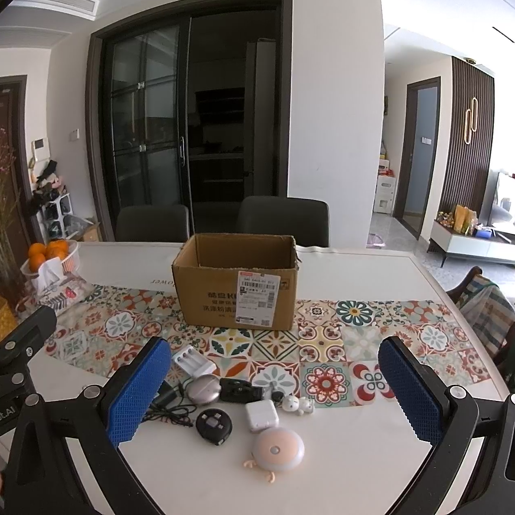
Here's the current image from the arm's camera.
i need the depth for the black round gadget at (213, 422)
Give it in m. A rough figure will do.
About 0.31 m
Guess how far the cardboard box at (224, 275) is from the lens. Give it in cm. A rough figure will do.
About 45 cm
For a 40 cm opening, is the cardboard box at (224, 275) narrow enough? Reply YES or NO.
YES
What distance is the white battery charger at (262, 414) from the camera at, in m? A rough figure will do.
About 0.33 m
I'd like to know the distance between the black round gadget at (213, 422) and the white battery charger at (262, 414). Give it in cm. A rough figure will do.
About 8 cm
